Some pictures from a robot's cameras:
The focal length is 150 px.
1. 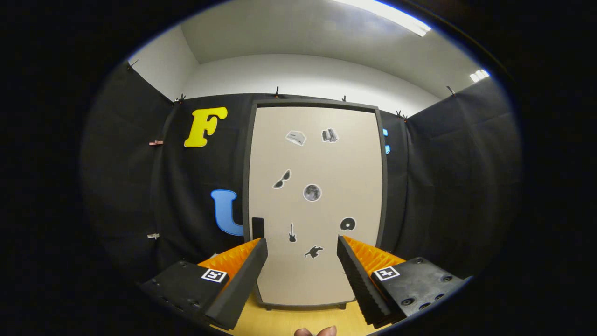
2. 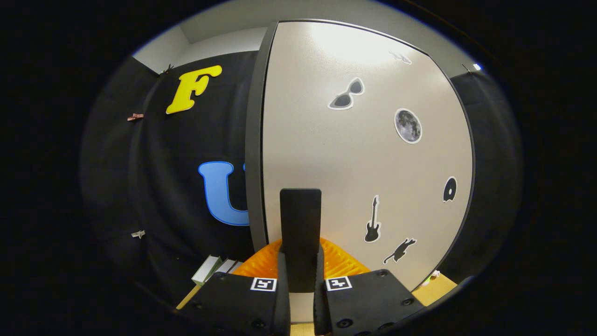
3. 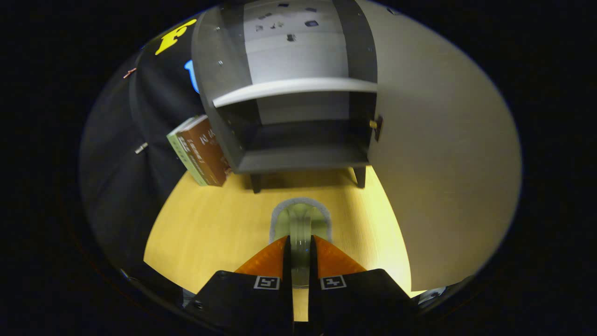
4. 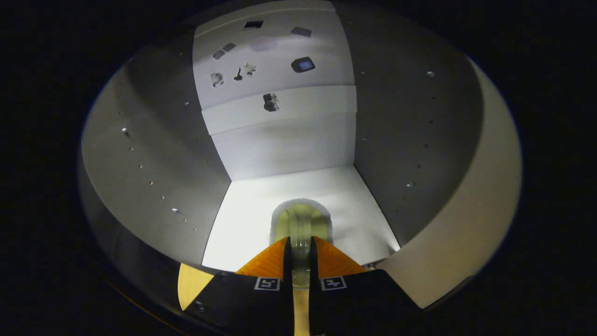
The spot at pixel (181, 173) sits 8.4 inches from the camera.
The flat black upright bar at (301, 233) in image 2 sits 4.2 inches from the camera.
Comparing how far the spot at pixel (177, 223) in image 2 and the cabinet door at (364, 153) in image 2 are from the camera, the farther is the spot at pixel (177, 223) in image 2.
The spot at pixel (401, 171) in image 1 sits 39.6 inches from the camera.
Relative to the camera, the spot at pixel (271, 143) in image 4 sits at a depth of 13.4 inches.
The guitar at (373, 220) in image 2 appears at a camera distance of 6.0 inches.
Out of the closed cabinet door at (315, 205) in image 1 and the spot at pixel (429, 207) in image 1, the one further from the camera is the spot at pixel (429, 207) in image 1.
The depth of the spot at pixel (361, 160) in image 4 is 13.1 inches.
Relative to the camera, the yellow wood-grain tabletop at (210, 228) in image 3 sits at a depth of 15.2 inches.
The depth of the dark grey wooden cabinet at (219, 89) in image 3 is 11.0 inches.
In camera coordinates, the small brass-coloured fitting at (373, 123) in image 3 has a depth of 11.1 inches.
